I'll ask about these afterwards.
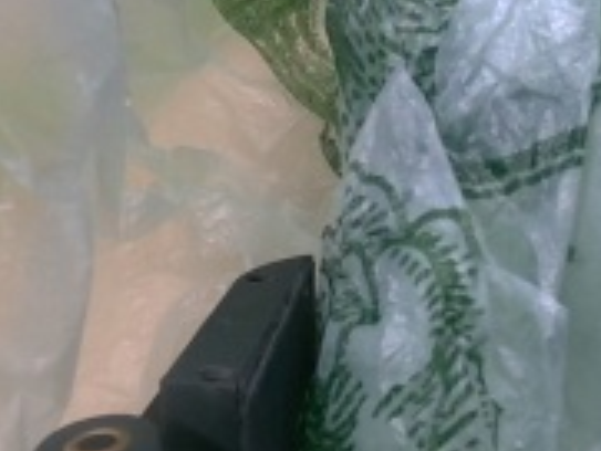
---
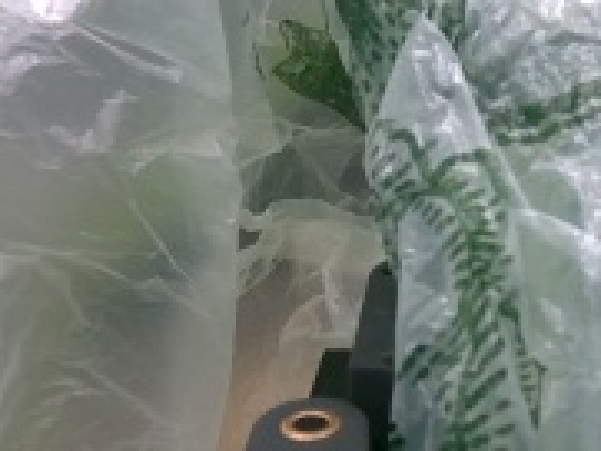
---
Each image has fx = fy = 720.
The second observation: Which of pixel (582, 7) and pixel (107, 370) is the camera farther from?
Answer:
It's pixel (107, 370).
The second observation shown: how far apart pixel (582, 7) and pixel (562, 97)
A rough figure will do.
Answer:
Straight line: 1 centimetre.
